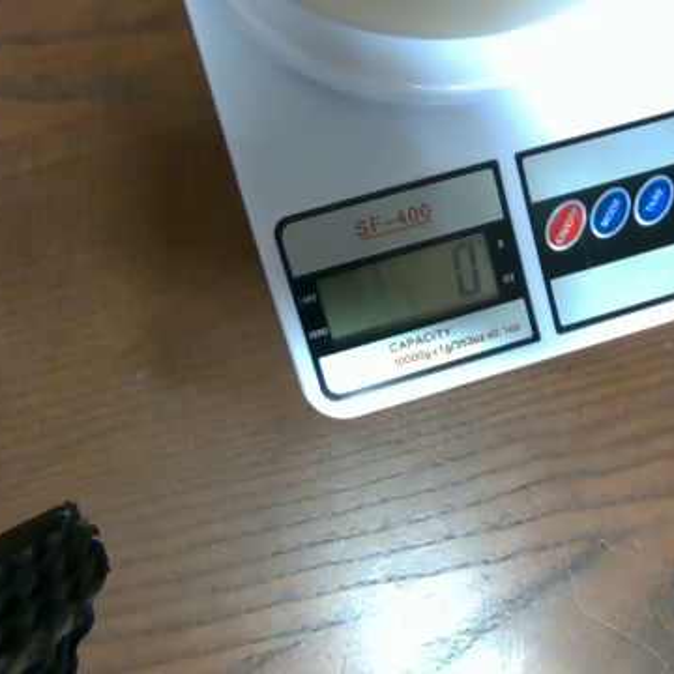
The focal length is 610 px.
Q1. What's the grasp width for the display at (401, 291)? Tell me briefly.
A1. Somewhere near 0.020 m.

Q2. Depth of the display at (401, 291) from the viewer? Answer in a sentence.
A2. That's 0.180 m.

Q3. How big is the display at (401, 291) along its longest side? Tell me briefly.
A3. around 0.052 m

